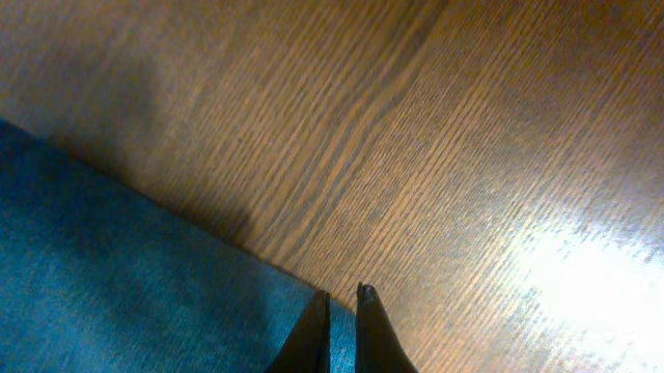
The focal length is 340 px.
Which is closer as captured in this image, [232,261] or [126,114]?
[232,261]

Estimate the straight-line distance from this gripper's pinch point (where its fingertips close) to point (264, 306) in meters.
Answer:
0.052

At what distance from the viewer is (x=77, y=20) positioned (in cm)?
18.8

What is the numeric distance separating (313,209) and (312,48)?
0.277 ft

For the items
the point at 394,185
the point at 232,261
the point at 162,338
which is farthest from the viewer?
the point at 394,185

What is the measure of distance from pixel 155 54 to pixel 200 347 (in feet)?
0.500

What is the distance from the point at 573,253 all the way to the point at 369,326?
0.470 ft

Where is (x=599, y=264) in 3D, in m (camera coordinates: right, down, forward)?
(0.130, 0.038, 0.161)

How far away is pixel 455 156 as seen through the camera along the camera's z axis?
0.168 m

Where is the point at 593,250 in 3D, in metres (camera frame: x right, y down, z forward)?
(0.128, 0.031, 0.161)

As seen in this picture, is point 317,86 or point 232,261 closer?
point 232,261

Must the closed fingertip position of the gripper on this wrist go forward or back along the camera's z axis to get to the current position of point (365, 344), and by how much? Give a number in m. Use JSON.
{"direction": "back", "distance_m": 0.028}

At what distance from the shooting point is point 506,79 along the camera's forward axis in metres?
0.167

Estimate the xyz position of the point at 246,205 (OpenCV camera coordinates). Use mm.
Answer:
(-43, 11, 176)

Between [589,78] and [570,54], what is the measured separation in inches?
0.59

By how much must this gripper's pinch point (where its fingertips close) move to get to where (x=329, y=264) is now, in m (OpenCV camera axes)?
(0.000, 0.006, 0.077)

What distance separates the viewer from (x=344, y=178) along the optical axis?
0.565 feet

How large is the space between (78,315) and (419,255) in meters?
0.147

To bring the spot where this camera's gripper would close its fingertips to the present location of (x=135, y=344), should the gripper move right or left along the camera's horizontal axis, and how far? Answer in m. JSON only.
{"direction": "left", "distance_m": 0.072}

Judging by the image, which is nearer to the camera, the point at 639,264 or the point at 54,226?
the point at 54,226

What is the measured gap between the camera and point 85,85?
186mm

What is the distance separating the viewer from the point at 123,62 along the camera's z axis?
18.4 cm

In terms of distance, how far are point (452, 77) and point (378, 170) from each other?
0.060 meters

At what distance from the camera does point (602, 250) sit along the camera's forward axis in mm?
161

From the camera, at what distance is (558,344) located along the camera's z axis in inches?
6.36

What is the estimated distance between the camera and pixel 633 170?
16.0 centimetres

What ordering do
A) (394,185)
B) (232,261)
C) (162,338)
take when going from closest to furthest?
(162,338), (232,261), (394,185)
